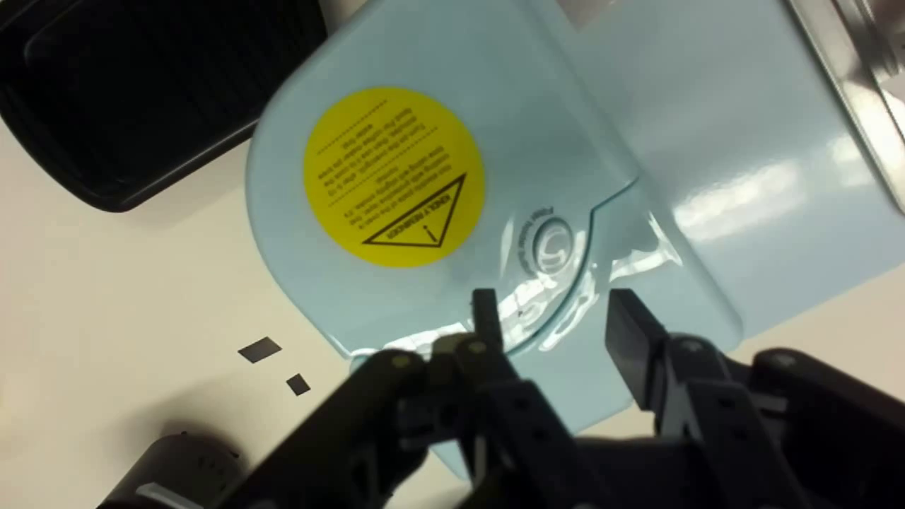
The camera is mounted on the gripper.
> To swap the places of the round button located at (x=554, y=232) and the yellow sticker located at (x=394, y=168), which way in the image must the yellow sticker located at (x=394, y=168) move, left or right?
right
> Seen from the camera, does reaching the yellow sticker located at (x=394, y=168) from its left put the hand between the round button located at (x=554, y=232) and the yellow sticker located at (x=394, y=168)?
no
